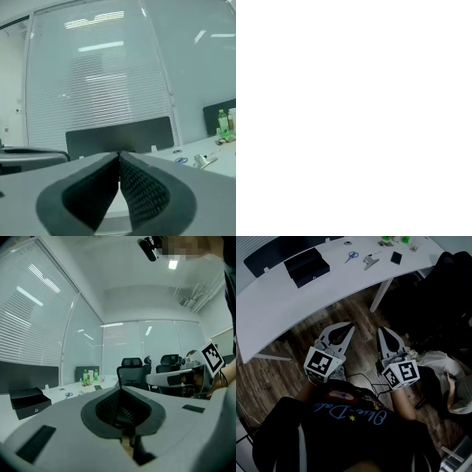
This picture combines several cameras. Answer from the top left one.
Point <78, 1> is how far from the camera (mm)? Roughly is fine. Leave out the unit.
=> 1031
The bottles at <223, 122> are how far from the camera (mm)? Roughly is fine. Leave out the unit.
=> 807
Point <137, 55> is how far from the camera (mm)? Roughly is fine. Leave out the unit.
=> 1023
